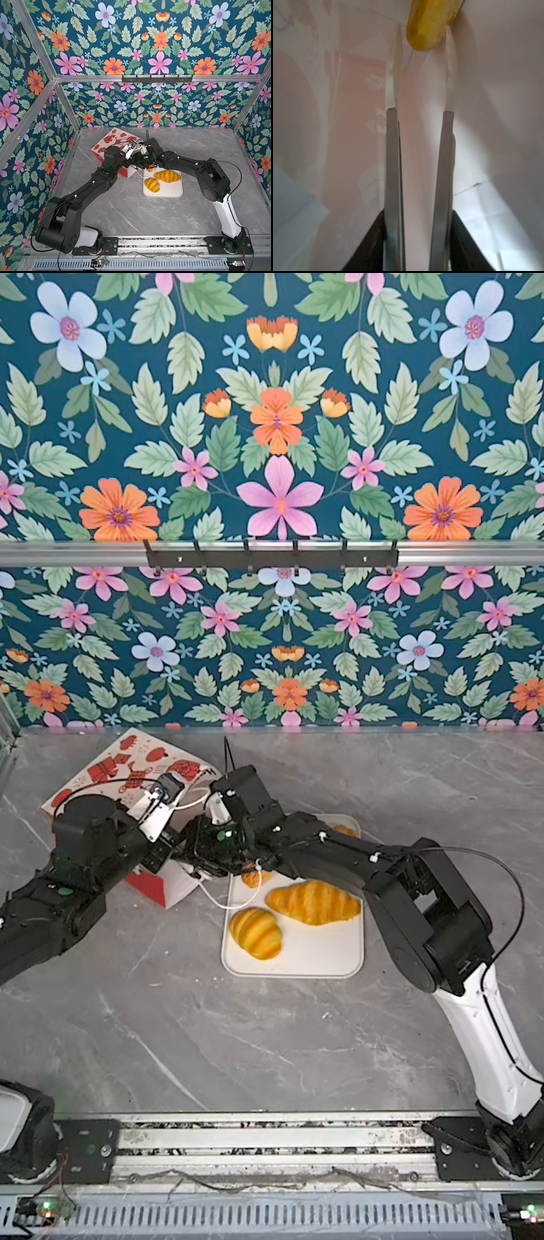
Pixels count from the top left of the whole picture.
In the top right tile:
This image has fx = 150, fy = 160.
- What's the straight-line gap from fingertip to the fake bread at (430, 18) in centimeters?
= 16.4
